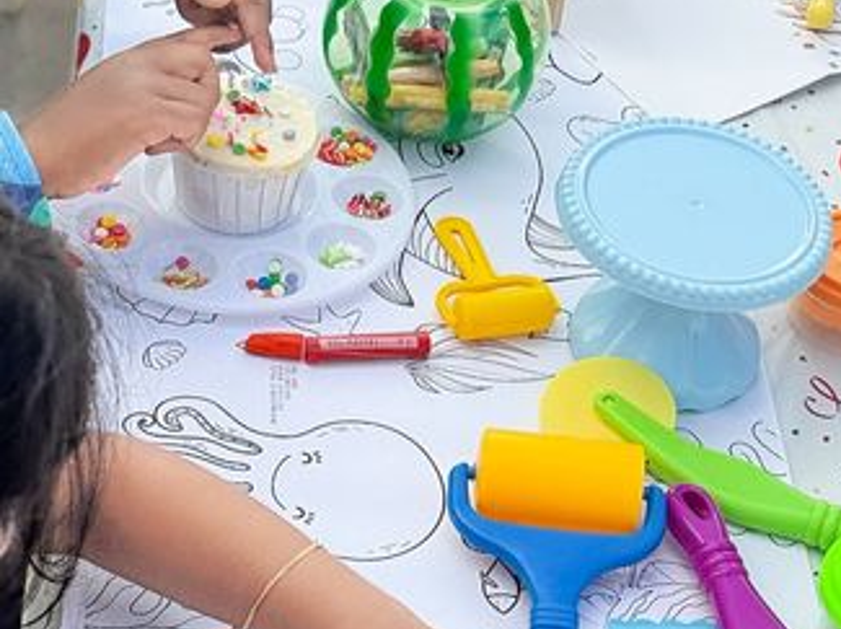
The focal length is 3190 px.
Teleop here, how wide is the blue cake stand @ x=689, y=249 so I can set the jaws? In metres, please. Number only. 0.13
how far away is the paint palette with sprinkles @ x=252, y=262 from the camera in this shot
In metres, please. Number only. 1.51
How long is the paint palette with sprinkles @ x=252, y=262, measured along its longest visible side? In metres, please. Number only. 0.16
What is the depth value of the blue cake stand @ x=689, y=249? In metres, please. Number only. 1.45
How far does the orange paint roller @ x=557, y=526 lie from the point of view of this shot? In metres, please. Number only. 1.39
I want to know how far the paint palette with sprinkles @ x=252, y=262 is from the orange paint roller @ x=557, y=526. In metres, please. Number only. 0.22
